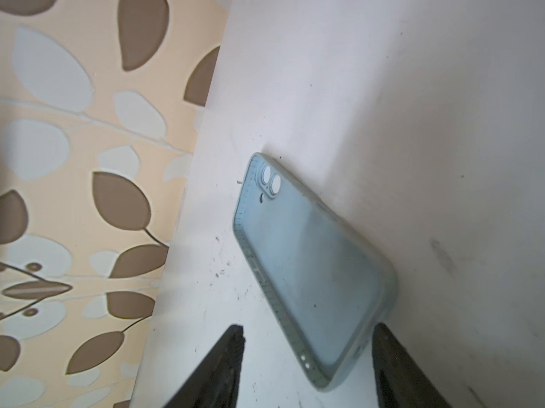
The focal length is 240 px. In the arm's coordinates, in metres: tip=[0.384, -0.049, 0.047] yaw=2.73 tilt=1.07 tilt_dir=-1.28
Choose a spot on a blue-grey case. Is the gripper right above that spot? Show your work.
Blue-grey case: pixel (324, 276)
Spot straight below the gripper: (355, 325)
Offset right in the picture ~ -0.019 m
Offset up in the picture ~ 0.022 m
Picture right, in the arm's axes = (cos(yaw), sin(yaw)) = (cos(2.73), sin(2.73)) = (-0.916, 0.400)
Picture up, in the arm's axes = (-sin(yaw), cos(yaw)) = (-0.400, -0.916)
Move = offset right * picture right + offset up * picture up = -0.019 * (-0.916, 0.400) + 0.022 * (-0.400, -0.916) = (0.009, -0.028) m
Goal = tip + move = (0.384, -0.049) + (0.009, -0.028) = (0.393, -0.077) m
Length of the move = sqrt(0.009**2 + (-0.028)**2) = 0.029 m
Lined up (within 0.02 m)? 0.029 >= 0.02, so no
